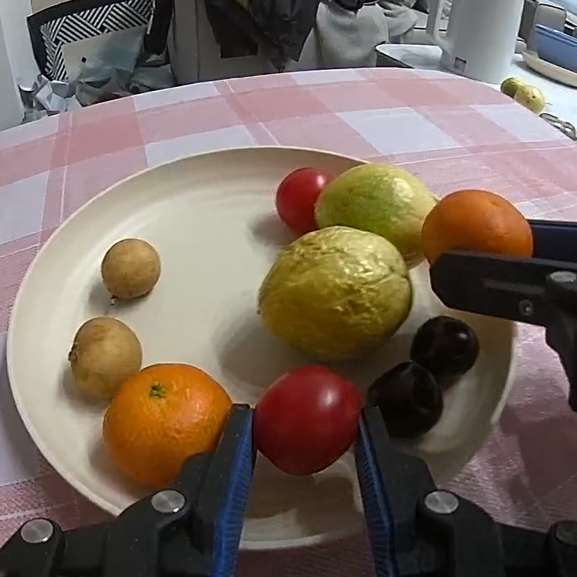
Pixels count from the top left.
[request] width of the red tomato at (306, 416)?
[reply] 1.1 inches.
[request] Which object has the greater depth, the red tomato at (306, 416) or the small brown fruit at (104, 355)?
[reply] The small brown fruit.
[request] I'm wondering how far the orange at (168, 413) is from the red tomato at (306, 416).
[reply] 1.7 inches.
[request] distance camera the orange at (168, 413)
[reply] 5.0 inches.
